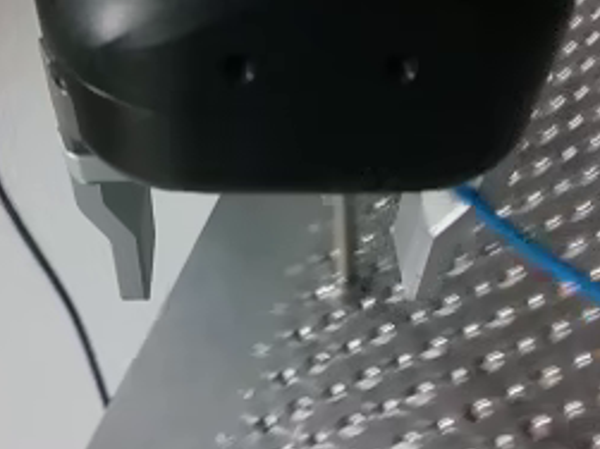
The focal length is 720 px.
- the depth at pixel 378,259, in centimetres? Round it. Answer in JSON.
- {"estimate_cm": 31}
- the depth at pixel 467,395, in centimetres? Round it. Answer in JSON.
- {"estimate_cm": 27}
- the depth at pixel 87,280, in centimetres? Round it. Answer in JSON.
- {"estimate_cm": 113}
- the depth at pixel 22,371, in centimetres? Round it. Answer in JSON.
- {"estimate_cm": 106}
